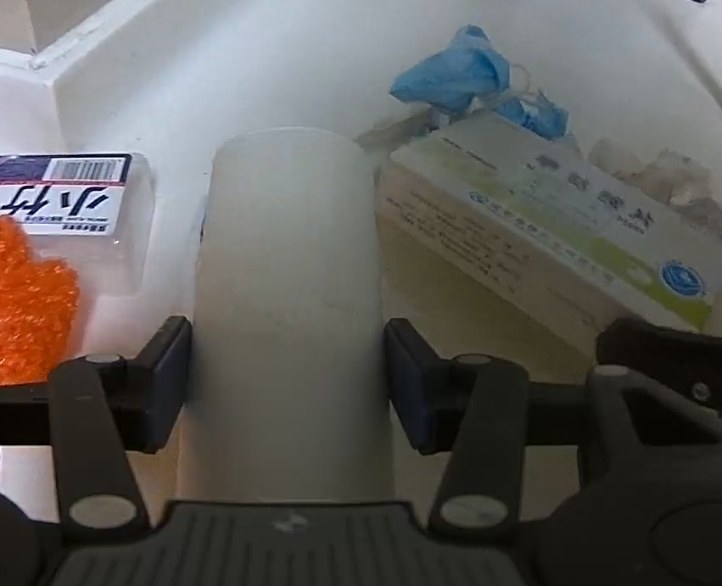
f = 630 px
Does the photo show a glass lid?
Nope
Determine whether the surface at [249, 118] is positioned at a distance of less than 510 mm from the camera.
Yep
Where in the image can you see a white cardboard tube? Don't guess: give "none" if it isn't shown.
[289, 286]
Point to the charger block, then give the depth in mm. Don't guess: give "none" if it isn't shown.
none
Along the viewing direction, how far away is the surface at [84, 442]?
Roughly 76 mm
